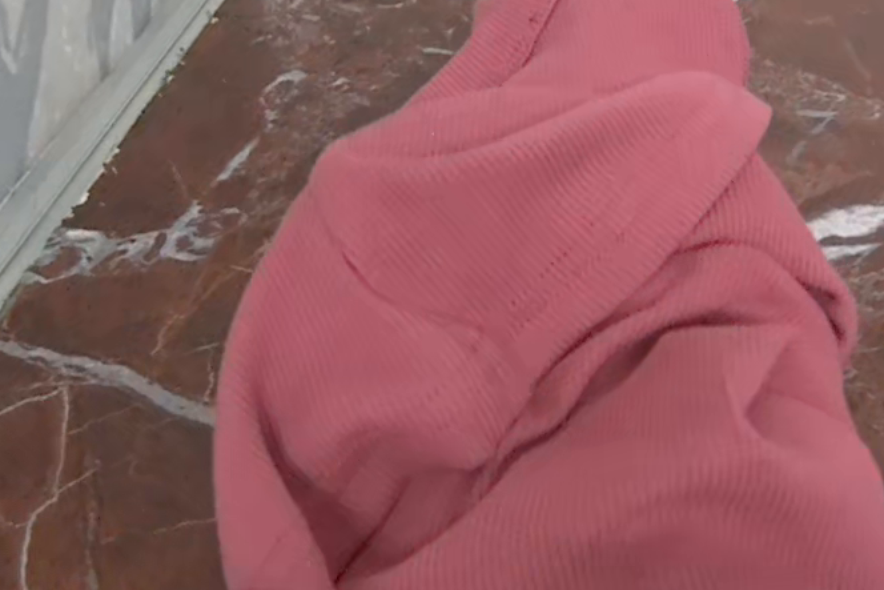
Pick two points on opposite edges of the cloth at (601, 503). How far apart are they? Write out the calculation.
Physical span ~ 12.0 cm
Opposite edges: (222, 569), (871, 456)
Apparent span = sqrt((871 - 222)**2 + (569 - 456)**2) = 659 px
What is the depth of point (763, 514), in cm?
14.9
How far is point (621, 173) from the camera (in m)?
0.20
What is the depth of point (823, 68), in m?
0.31
